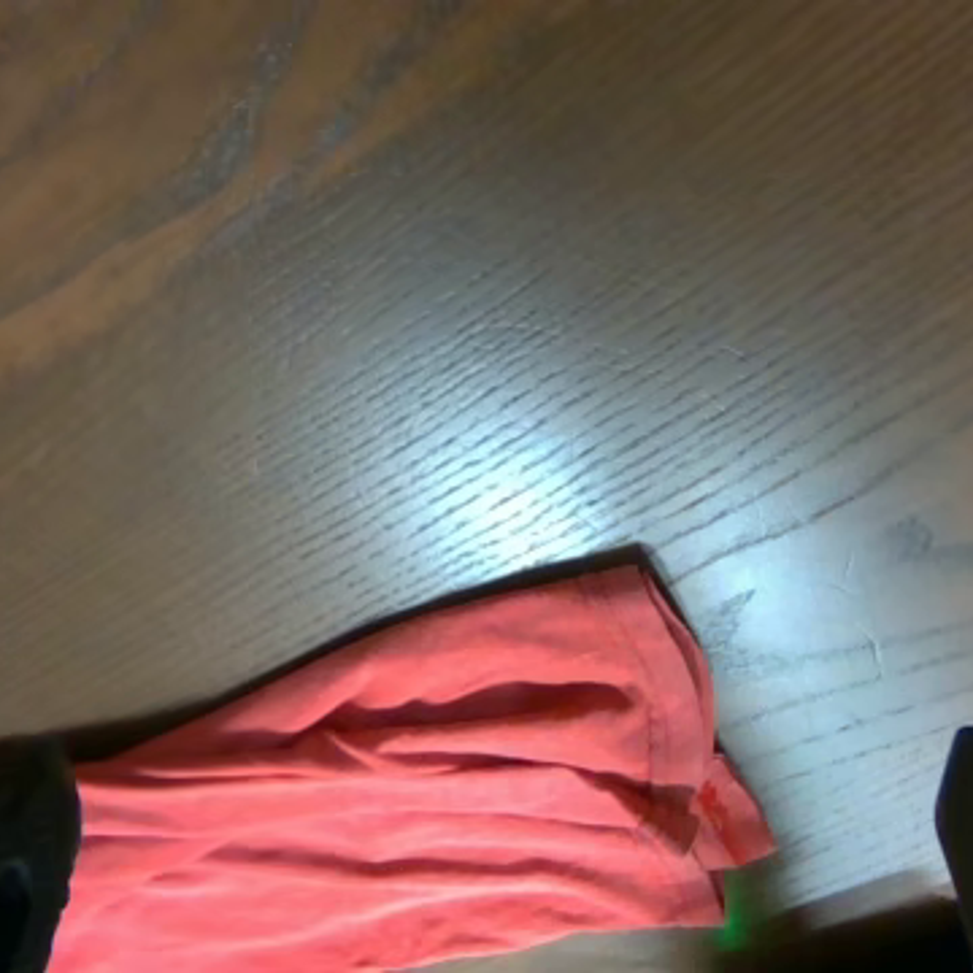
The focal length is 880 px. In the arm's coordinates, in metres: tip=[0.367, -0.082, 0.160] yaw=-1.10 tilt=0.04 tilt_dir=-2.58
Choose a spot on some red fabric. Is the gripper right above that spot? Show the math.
Red fabric: at (463, 798)
Going straight down, the gripper lands at: (501, 331)
Error right in the picture: about -0.014 m
Error up in the picture: about -0.180 m
Picture right, in the arm's axes = (cos(yaw), sin(yaw)) = (cos(-1.10), sin(-1.10)) = (0.454, -0.891)
Picture up, in the arm's axes = (-sin(yaw), cos(yaw)) = (0.891, 0.454)
Move = error right * picture right + error up * picture up = -0.014 * (0.454, -0.891) + (-0.180) * (0.891, 0.454) = (-0.167, -0.069) m
Goal = tip + move = (0.367, -0.082) + (-0.167, -0.069) = (0.200, -0.151) m
Length of the move = sqrt((-0.167)^2 + (-0.069)^2) = 0.181 m
Lined up (within 0.02 m)? 0.181 >= 0.02, so no
